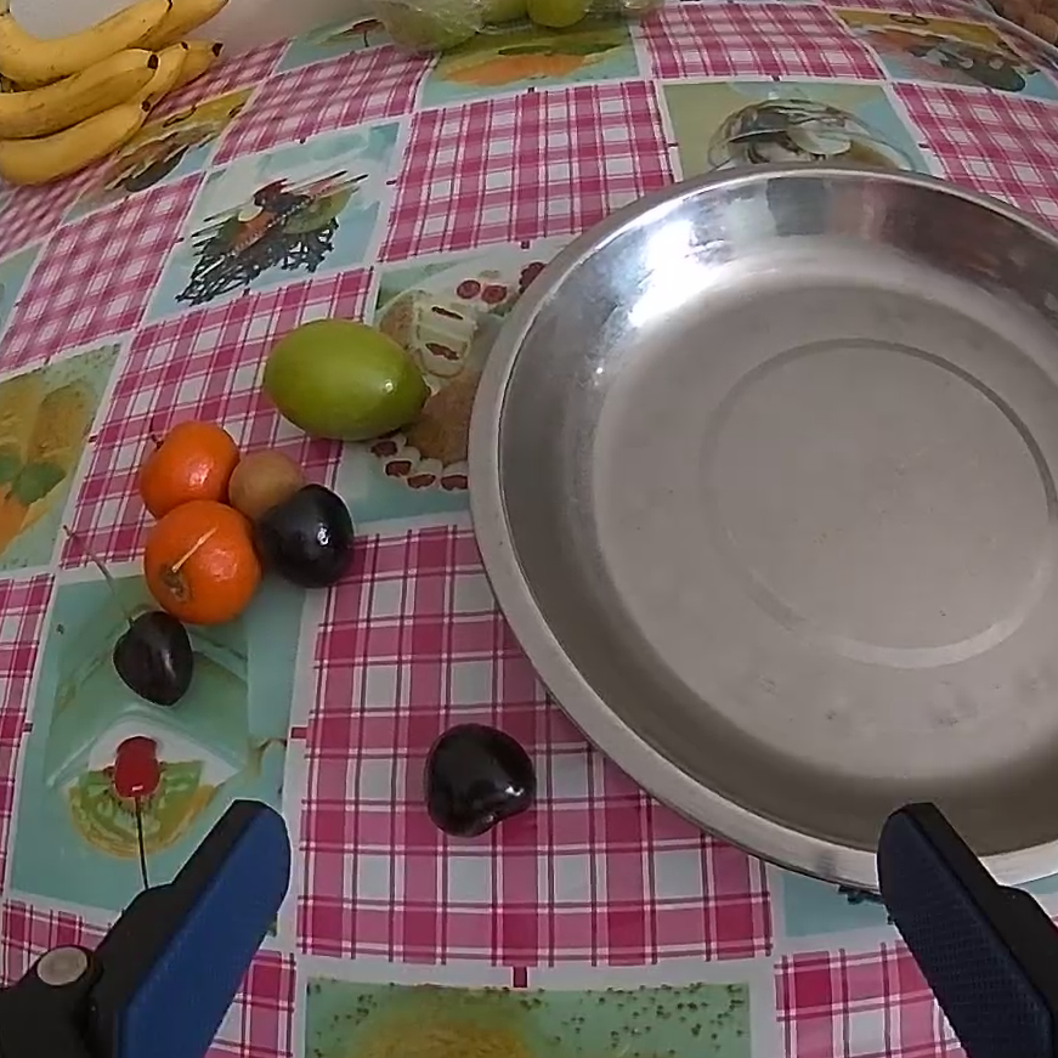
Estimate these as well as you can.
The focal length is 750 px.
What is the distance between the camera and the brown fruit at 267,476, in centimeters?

roughly 21.6 centimeters

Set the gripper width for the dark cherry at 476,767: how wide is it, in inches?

roughly 1.1 inches

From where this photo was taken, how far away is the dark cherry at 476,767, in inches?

roughly 6.8 inches

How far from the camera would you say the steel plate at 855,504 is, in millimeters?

roughly 211 millimeters

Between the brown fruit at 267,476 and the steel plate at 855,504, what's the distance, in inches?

roughly 7.1 inches

